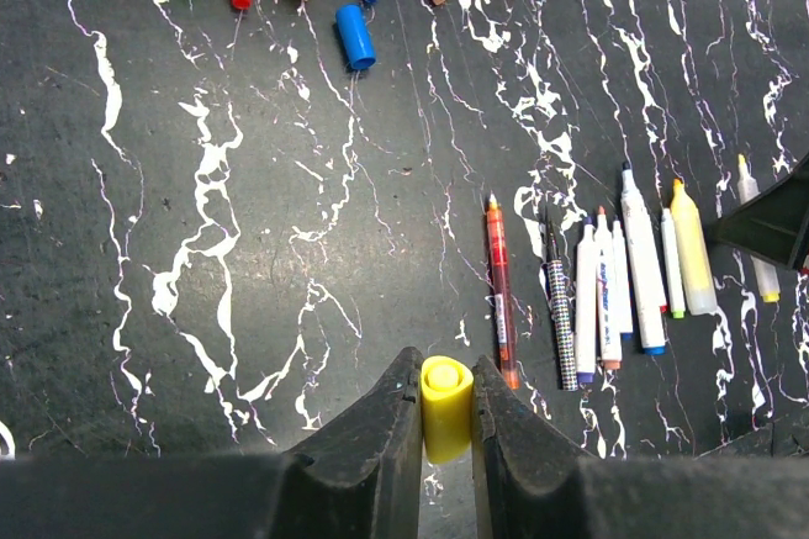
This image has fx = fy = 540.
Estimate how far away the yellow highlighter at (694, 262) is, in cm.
40.7
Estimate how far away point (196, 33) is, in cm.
27.3
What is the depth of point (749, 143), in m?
0.456
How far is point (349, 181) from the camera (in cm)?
30.0
